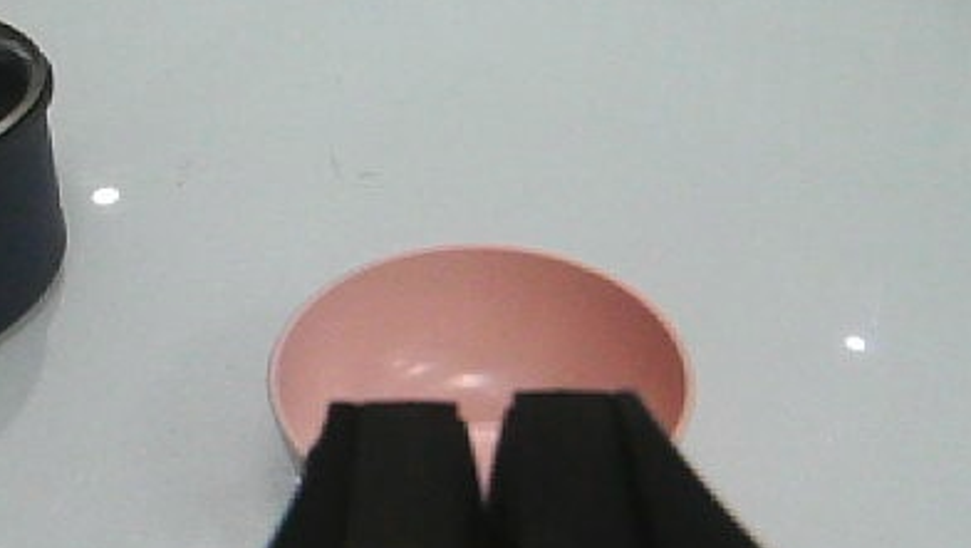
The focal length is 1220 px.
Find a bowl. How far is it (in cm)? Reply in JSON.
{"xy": [476, 345], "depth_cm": 44.2}
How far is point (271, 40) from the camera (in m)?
0.743
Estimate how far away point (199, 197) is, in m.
0.582
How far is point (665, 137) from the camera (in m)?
0.644
